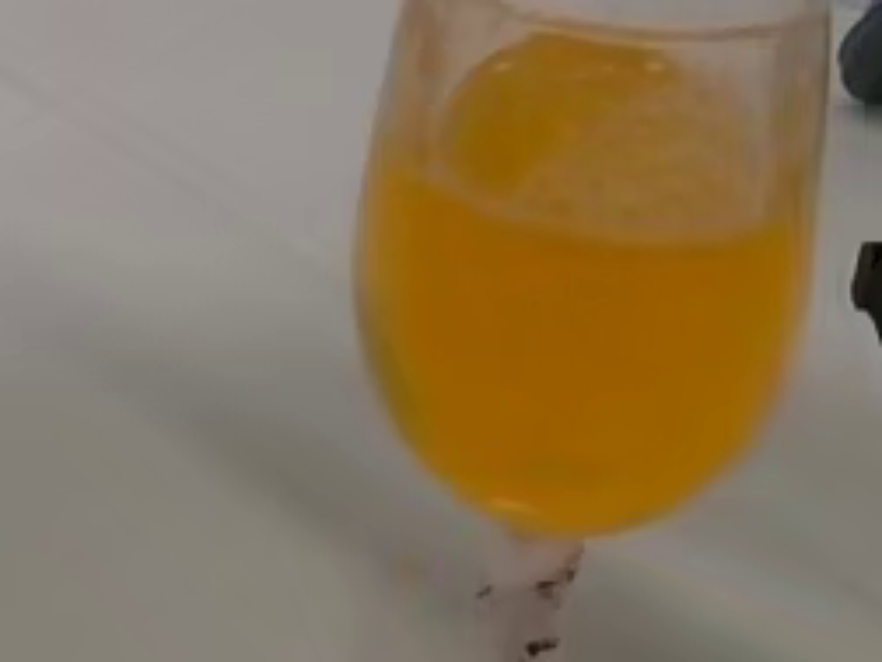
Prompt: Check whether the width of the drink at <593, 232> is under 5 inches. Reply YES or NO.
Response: YES

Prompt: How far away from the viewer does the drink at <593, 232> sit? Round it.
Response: Estimated at 18 centimeters.

